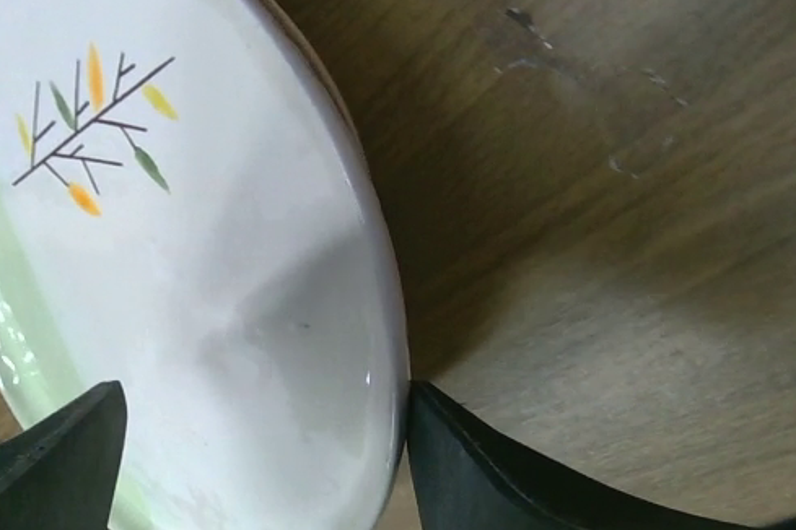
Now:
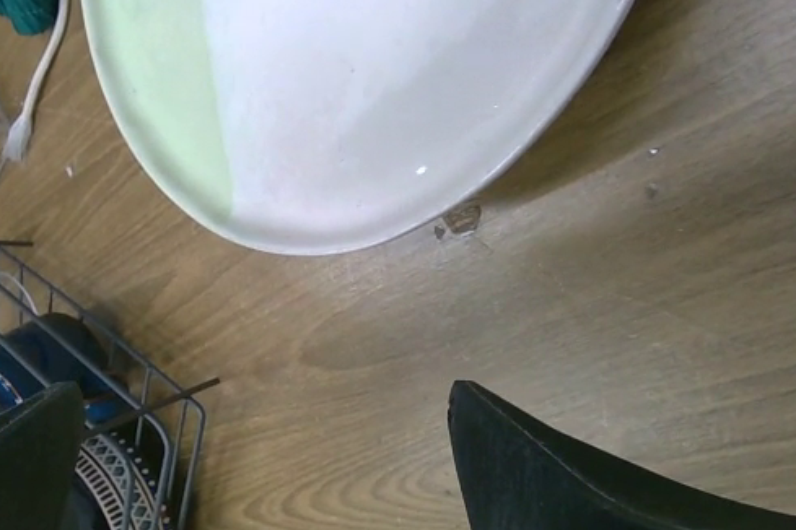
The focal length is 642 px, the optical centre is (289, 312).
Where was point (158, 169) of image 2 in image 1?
hidden
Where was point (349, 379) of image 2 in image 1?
out of view
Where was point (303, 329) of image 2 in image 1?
hidden
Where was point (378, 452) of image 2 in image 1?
out of view
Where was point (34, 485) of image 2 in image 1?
on the gripper
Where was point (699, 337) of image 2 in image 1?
out of view
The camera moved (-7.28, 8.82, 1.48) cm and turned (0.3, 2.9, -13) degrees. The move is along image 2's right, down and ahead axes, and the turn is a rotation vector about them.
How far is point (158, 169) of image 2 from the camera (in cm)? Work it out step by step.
In image 1: hidden, so can't triangulate
Estimated depth ≈ 24.2 cm
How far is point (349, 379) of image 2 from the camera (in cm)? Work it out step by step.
In image 1: out of view, so can't triangulate
Estimated depth ≈ 28.2 cm
